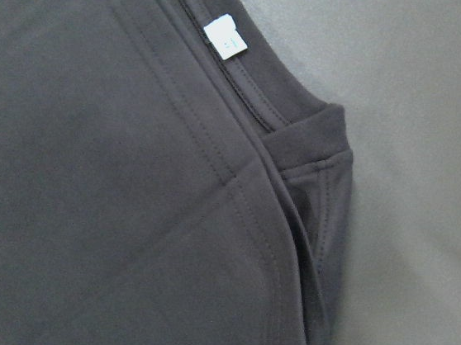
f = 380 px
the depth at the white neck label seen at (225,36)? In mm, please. 172 millimetres
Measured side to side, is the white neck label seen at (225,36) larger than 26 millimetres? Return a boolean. false
